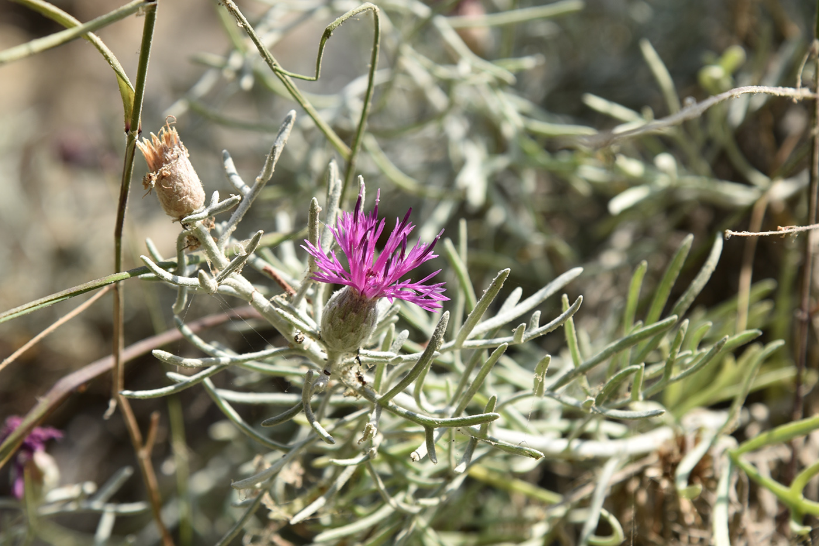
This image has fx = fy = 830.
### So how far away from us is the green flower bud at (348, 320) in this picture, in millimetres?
162 millimetres

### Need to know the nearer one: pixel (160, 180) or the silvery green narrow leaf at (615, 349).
pixel (160, 180)

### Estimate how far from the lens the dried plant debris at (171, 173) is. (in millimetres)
157 millimetres

